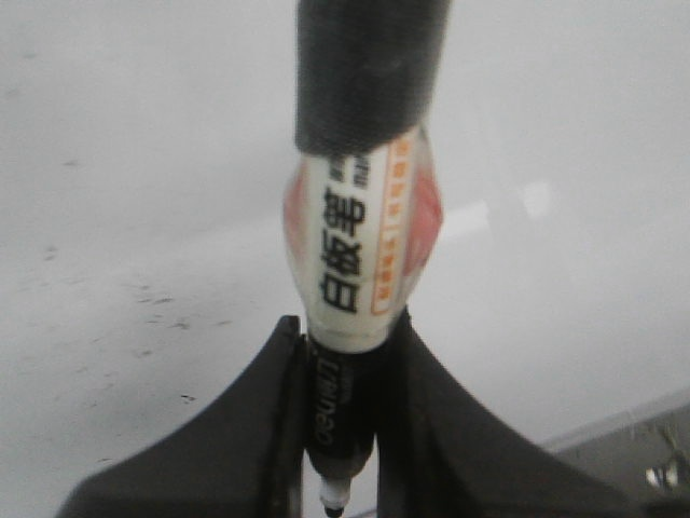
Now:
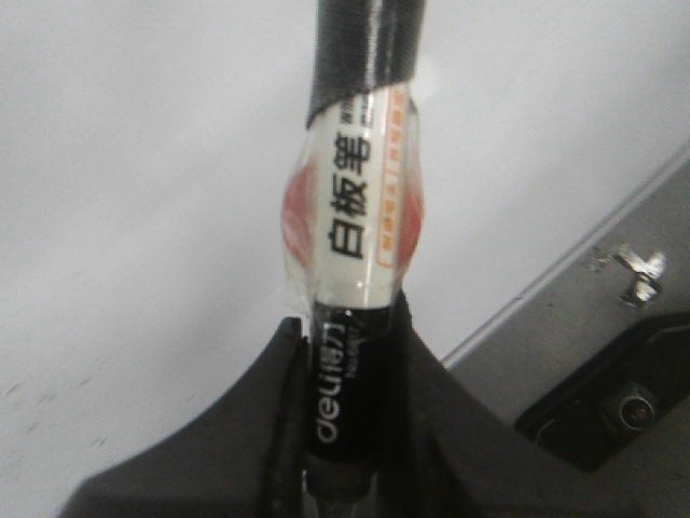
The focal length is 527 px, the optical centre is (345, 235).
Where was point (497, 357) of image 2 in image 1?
hidden
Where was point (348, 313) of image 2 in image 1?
moved
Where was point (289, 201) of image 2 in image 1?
moved
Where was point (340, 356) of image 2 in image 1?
moved
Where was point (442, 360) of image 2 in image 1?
hidden
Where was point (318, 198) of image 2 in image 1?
moved
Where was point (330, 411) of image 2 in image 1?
moved
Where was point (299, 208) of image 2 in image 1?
moved
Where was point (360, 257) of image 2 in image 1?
moved
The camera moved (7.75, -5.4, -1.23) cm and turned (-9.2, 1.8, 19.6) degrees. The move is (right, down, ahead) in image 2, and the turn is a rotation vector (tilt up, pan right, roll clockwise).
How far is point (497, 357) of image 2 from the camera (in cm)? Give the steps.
In image 1: hidden, so can't triangulate
Estimated depth ≈ 106.6 cm
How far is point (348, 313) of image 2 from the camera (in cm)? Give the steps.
In image 1: it moved, so can't triangulate
Estimated depth ≈ 10.2 cm
